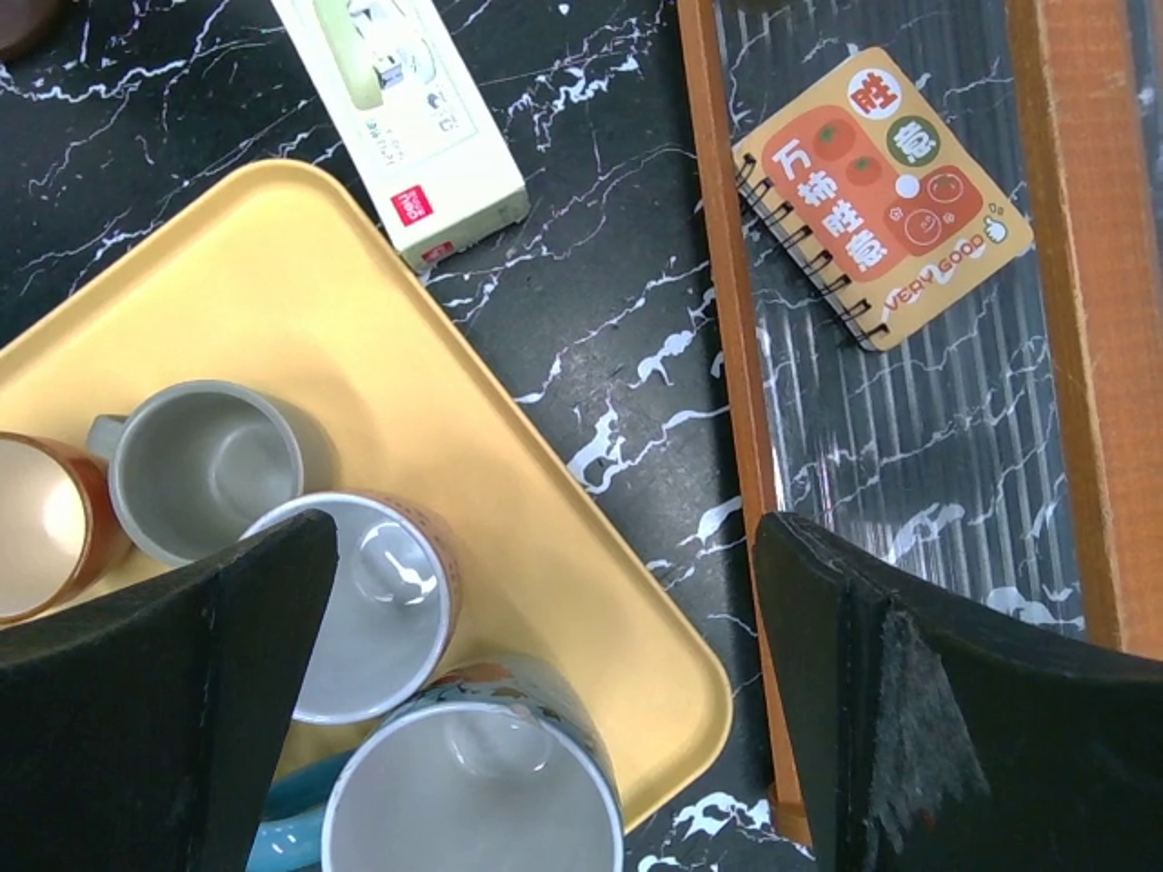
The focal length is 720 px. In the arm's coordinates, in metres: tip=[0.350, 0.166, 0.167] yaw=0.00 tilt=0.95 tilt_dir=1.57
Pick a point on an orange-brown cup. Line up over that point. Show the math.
Orange-brown cup: pixel (62, 536)
Going straight down, the gripper lands at: (552, 506)
Gap right in the picture ≈ -0.193 m
Gap up in the picture ≈ -0.012 m
Picture right, in the arm's axes = (cos(yaw), sin(yaw)) = (cos(0.00), sin(0.00)) = (1.000, 0.000)
Picture up, in the arm's axes = (-sin(yaw), cos(yaw)) = (0.000, 1.000)
Move = gap right × picture right + gap up × picture up = -0.193 × (1.000, 0.000) + (-0.012) × (0.000, 1.000) = (-0.193, -0.012) m
New position = tip + move = (0.350, 0.166) + (-0.193, -0.012) = (0.157, 0.154) m
Length of the move = √((-0.193)² + (-0.012)²) = 0.193 m
Lined up before moving (within 0.02 m)? 0.193 ≥ 0.02, so no
